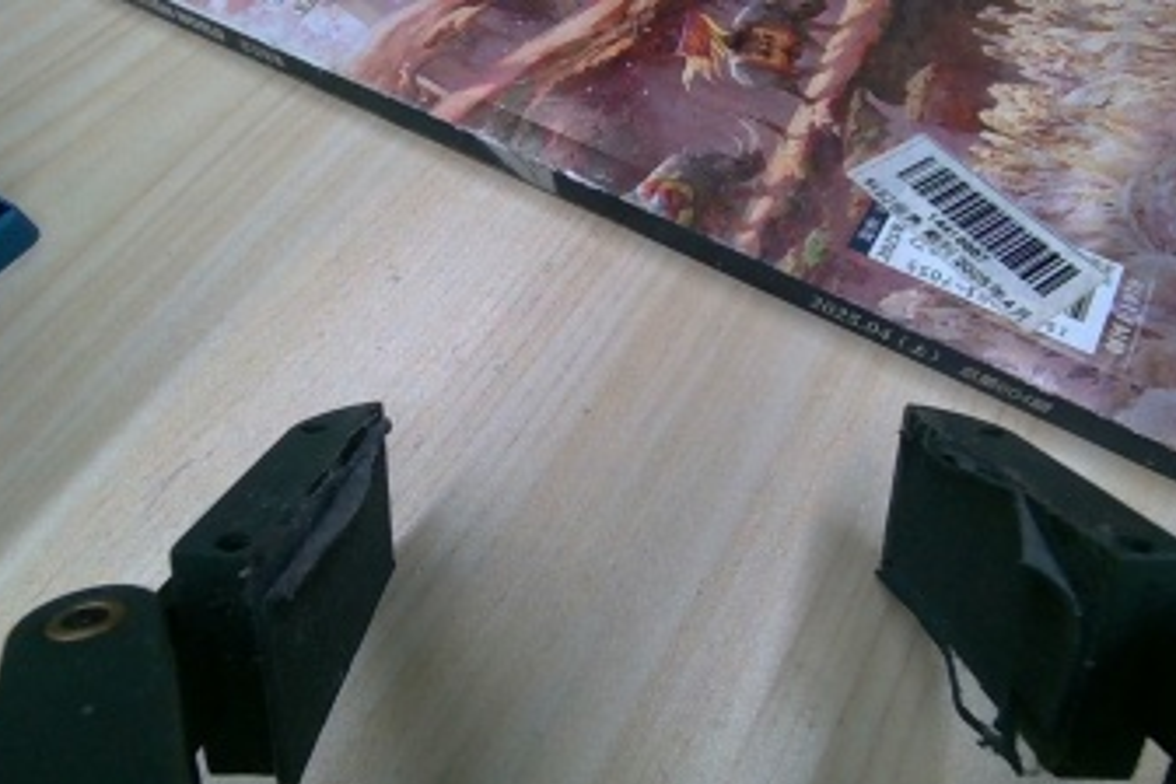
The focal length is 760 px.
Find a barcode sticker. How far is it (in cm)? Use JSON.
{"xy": [995, 246], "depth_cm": 12.4}
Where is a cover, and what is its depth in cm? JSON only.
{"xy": [1104, 120], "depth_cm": 13.9}
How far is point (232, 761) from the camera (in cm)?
6.5
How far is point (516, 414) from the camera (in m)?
0.116
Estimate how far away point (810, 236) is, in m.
0.125
